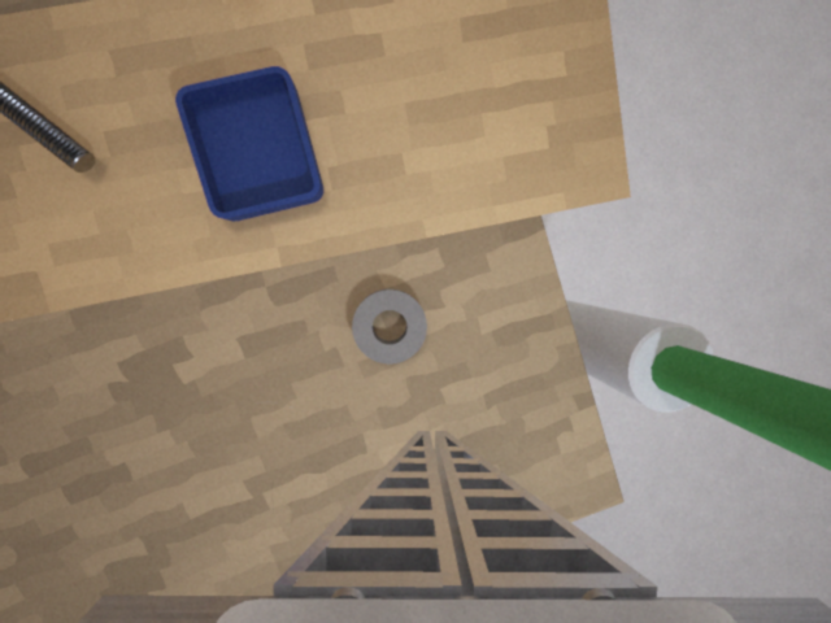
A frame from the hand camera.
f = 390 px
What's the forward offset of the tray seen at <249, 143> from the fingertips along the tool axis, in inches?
9.0 in.

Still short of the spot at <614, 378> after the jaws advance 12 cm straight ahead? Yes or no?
Yes.

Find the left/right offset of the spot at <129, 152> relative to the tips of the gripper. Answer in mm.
Left 248 mm.

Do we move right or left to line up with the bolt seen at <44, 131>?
Left.

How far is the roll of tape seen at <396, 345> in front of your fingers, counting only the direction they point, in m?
0.220 m.

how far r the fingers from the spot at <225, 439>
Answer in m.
0.313 m.

